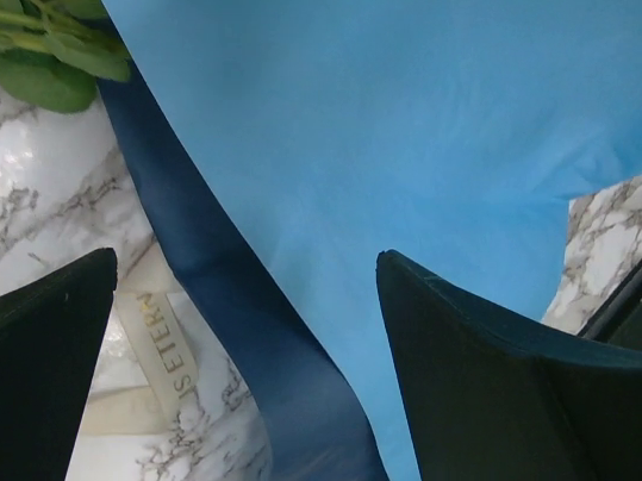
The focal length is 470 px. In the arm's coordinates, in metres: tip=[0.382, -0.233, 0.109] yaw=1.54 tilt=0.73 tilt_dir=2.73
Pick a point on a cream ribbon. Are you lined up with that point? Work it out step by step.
Cream ribbon: pixel (143, 410)
Where the gripper would land if lowered vertically: (200, 209)
Error right in the image ≈ -0.031 m
Error up in the image ≈ -0.112 m
Image right, in the arm's axes = (cos(yaw), sin(yaw)) = (cos(1.54), sin(1.54)) = (0.031, 1.000)
Image up, in the arm's axes = (-sin(yaw), cos(yaw)) = (-1.000, 0.031)
Move = error right × image right + error up × image up = -0.031 × (0.031, 1.000) + (-0.112) × (-1.000, 0.031) = (0.111, -0.034) m
New position = tip + move = (0.382, -0.233) + (0.111, -0.034) = (0.493, -0.267) m
Length of the move = √(0.111² + (-0.034)²) = 0.116 m
Lined up (within 0.02 m)? 0.116 ≥ 0.02, so no
